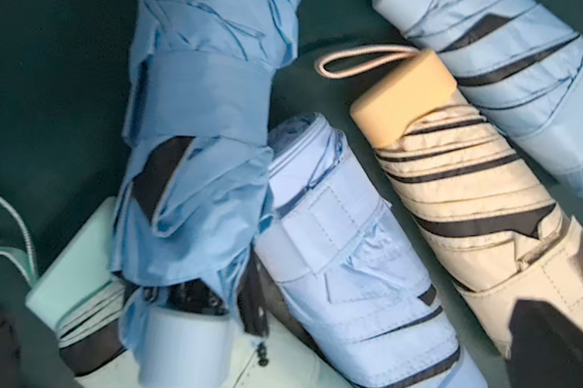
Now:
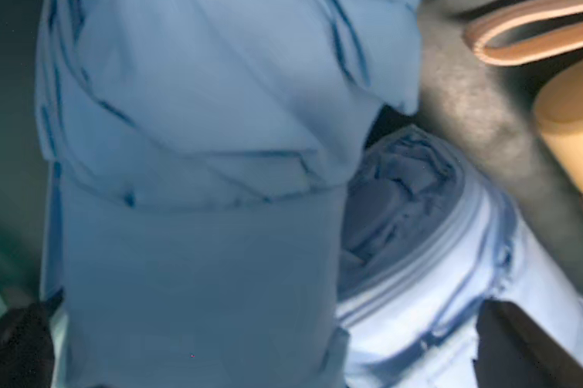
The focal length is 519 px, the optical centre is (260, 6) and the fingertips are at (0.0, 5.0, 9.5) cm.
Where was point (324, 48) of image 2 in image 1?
[266, 10]
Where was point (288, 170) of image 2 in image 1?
[255, 44]
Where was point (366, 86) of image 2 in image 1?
[280, 28]
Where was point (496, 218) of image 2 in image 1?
[333, 132]
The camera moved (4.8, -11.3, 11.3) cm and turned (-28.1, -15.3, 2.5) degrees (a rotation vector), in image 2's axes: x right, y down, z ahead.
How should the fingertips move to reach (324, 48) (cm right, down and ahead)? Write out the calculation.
In image 1: (266, 10)
Lens distortion: small
With the camera's turn undone = (266, 10) rotated by (28.1, 15.3, -2.5) degrees = (416, -278)
Shift in y = -278 − 48 = -326 px
Pixels from centre = -278 − 6 = -284 px
Depth = (focal length × move down − pixels from centre × move ahead) / shift = (519 × (-11.3) − (-284) × 11.3) / (-326) = (-5864.7 − (-3209.2)) / (-326) = -2655.5 / (-326) = 8.1 cm
Right of the camera = (x − centre x) × depth / focal length = (324 − 260) × 8.1 / 519 = 1.0 cm
Down from the camera = (y − centre y) × depth / focal length = (48 − 6) × 8.1 / 519 = 0.7 cm
From the fingertips = (right, down, depth) − fingertips = (1.0, 0.7, 8.1) − (0.0, 5.0, 9.5) = (1.0, -4.3, -1.4) cm
Between the fingers? no
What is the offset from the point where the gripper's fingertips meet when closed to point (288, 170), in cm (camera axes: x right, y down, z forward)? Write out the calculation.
In image 1: (255, 44)
Lens distortion: small
With the camera's turn undone = (255, 44) rotated by (28.1, 15.3, -2.5) degrees = (402, -233)
Shift in y = -233 − 170 = -403 px
Pixels from centre = -233 − 6 = -239 px
Depth = (focal length × move down − pixels from centre × move ahead) / shift = (519 × (-11.3) − (-239) × 11.3) / (-403) = (-5864.7 − (-2700.7)) / (-403) = -3164 / (-403) = 7.9 cm
Right of the camera ≈ 0.4 cm
Down from the camera ≈ 2.3 cm
From the fingertips = (right, down, depth) − fingertips = (0.4, 2.3, 7.9) − (0.0, 5.0, 9.5) = (0.4, -2.7, -1.6) cm
Between the fingers? no
